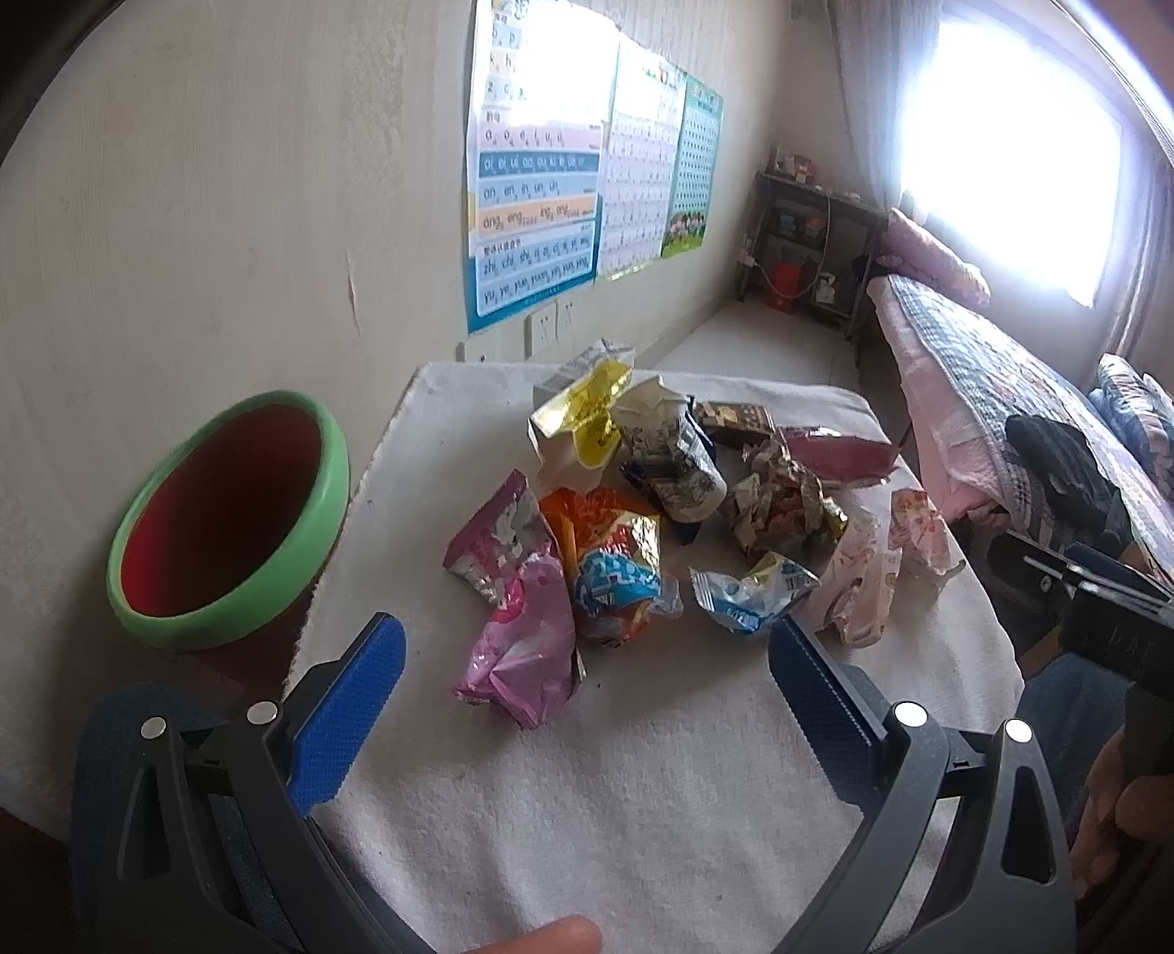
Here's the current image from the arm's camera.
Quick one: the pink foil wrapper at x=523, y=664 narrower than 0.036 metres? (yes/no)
no

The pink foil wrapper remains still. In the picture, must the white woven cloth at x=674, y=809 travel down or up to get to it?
up

